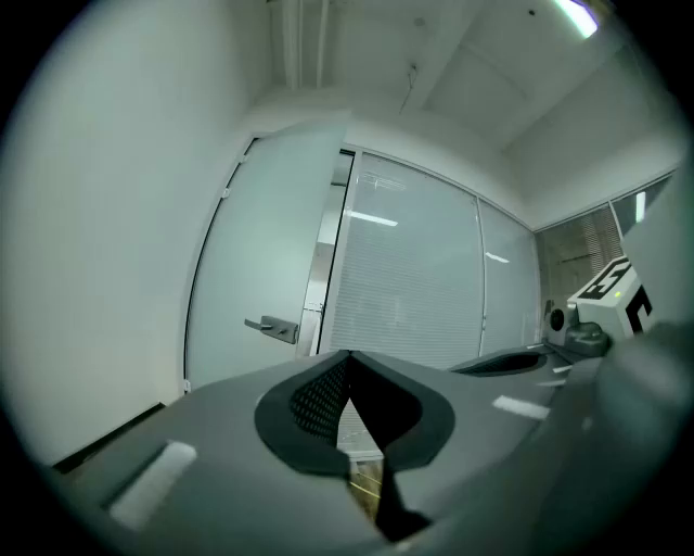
Prompt: Range to the spot at pixel (492,314)? Answer in a sentence.
Response: The spot at pixel (492,314) sits about 1091 mm away.

Prompt: What's the distance to the spot at pixel (306,194) from the camera position? Answer in a sentence.
Response: I'd say 668 mm.

Prompt: how far away is the spot at pixel (306,194) from the door located at (260,272)
Tell me briefly.
Response: Roughly 393 mm.

